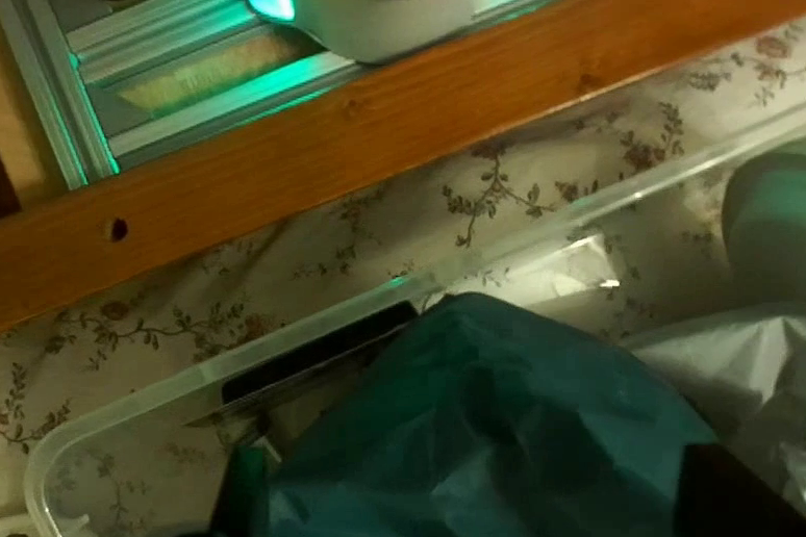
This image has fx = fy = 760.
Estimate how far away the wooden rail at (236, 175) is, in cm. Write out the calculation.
Physical span ≈ 6.2 cm
Opposite edges: (221, 136), (258, 228)
Span in the image = √((258 - 221)² + (228 - 136)²) = 99 px
Distance from the camera = focal length · physical span / span in the image = 760 · 6.2 / 99 = 47.6 cm
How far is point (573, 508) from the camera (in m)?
0.220
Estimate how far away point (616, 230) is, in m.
0.610
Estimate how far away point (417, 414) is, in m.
0.269
